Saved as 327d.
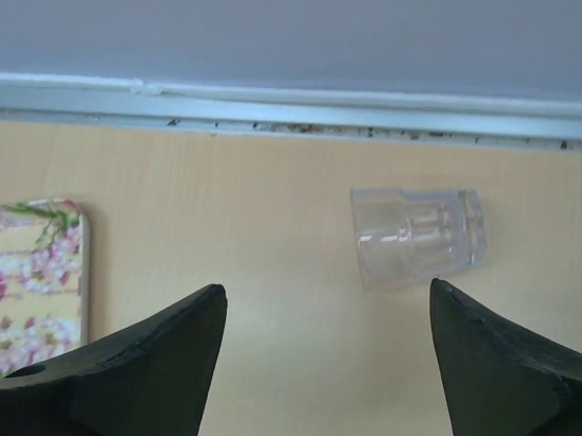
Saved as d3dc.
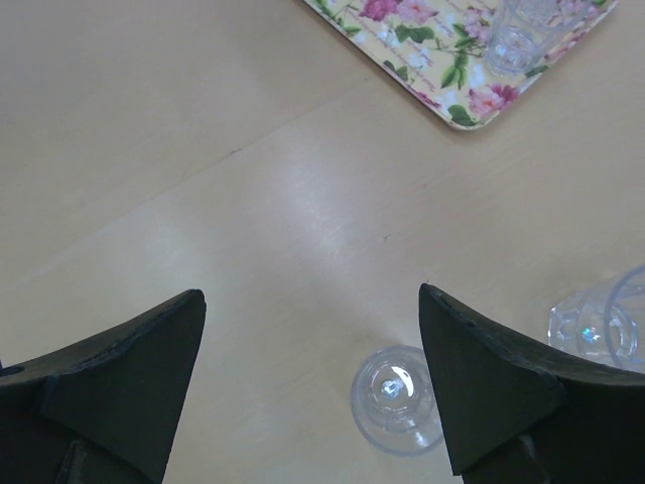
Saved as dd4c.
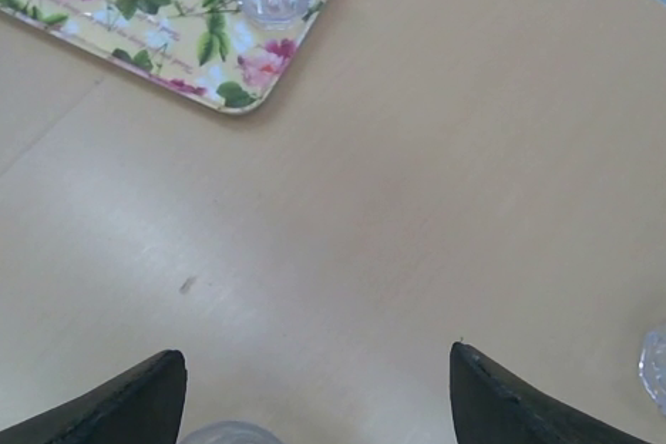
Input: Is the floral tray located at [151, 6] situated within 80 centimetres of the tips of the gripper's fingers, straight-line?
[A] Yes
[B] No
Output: A
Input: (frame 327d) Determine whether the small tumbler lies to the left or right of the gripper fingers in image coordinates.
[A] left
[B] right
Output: B
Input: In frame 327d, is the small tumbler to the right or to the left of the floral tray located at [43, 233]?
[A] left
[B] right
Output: B
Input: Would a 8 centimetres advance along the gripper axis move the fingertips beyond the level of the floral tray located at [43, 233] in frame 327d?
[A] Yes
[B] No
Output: B
